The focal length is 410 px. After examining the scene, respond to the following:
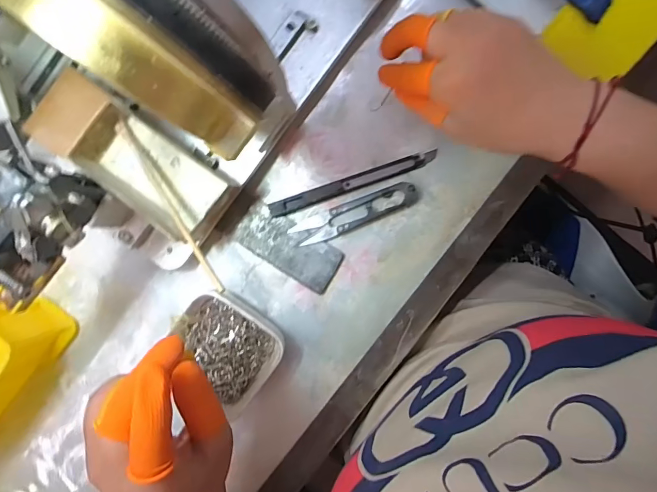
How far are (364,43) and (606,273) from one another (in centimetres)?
43.9

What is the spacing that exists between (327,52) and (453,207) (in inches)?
5.97

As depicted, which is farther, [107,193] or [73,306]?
[73,306]

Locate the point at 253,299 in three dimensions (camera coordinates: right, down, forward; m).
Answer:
(-0.060, 0.044, 0.342)

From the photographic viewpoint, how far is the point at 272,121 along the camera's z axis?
0.288 metres

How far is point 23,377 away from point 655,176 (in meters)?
0.482

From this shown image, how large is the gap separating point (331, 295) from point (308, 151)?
117mm

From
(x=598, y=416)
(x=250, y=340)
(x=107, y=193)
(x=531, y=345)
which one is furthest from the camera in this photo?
(x=250, y=340)

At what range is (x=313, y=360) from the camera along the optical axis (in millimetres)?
342

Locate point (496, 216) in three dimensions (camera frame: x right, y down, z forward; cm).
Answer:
(13.5, -2.4, 32.4)

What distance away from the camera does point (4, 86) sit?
18.1 centimetres

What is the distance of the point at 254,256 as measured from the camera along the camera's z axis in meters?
0.341

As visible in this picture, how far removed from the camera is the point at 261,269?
341mm

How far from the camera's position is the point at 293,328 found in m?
0.340

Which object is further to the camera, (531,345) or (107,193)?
(107,193)

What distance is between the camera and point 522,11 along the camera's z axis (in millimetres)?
306

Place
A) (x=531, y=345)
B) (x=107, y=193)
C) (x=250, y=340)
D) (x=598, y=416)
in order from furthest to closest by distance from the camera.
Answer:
(x=250, y=340), (x=107, y=193), (x=531, y=345), (x=598, y=416)

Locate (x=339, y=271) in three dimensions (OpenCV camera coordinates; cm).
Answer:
(0.9, 2.0, 33.6)

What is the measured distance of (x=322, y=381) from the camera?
0.343 meters

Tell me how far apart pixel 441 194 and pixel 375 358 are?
14.4cm

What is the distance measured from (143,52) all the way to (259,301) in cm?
22.2

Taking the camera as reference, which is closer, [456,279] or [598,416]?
[598,416]

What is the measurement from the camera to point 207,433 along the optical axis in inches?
9.22
